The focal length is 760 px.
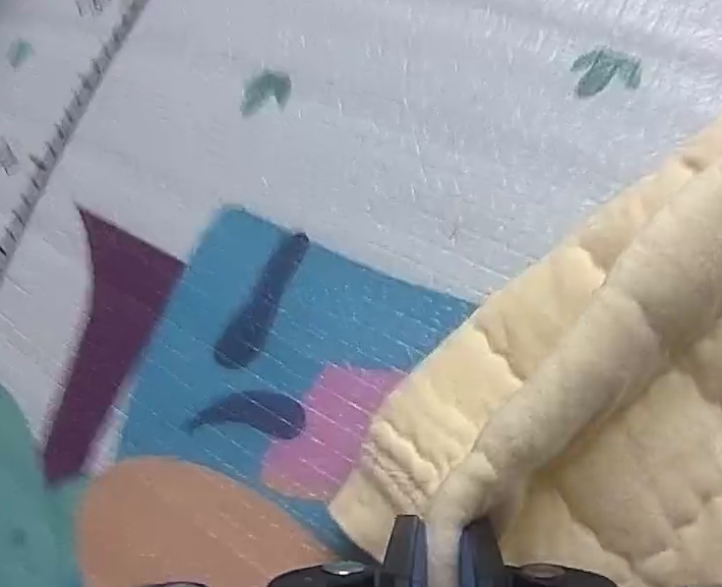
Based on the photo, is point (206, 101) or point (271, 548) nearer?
point (271, 548)

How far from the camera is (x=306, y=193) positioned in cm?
30.2

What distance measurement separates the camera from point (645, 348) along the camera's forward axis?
16.3cm

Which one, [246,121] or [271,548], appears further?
[246,121]

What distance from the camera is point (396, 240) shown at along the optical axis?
0.915 ft

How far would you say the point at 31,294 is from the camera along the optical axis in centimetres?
36.2

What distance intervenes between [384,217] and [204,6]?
0.550ft

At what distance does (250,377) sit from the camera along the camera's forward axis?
0.290 m

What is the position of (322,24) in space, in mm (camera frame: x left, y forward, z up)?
(19, 324, 120)

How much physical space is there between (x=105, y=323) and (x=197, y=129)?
9.7 centimetres

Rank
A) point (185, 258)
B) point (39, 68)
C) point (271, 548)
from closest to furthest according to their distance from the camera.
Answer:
point (271, 548), point (185, 258), point (39, 68)

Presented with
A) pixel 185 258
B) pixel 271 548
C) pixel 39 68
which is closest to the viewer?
pixel 271 548

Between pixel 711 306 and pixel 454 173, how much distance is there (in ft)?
0.430

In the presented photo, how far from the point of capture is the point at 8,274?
375 millimetres

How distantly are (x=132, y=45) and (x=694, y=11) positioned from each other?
27.7 centimetres

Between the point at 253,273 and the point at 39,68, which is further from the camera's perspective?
the point at 39,68

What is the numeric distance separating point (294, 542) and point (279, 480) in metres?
0.024

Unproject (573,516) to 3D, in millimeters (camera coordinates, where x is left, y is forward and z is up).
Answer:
(-48, 163, -51)

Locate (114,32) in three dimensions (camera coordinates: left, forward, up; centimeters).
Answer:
(13.9, 39.0, 14.6)

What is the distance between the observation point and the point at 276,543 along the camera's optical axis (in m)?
0.268

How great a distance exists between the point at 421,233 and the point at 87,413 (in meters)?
0.171

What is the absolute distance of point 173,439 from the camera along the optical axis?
0.300 meters

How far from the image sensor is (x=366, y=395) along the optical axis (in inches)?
10.53
